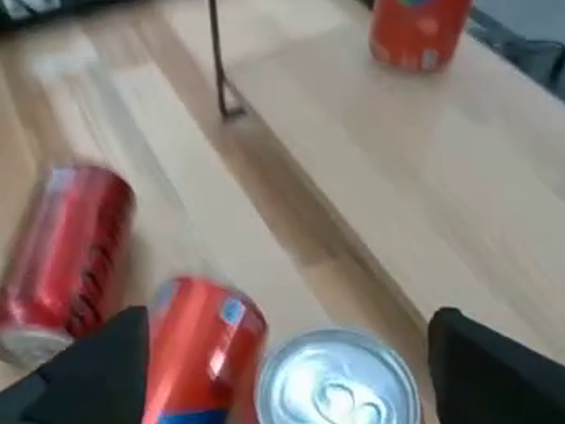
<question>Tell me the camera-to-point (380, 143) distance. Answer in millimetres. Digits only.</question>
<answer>367</answer>
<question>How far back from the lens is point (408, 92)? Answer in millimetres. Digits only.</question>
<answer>403</answer>
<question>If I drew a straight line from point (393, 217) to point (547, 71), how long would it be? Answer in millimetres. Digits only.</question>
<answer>784</answer>
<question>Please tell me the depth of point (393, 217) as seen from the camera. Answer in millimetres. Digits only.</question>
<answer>325</answer>
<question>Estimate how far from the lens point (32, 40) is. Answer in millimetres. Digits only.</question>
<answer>511</answer>
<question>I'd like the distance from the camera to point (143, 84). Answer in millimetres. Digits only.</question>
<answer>472</answer>
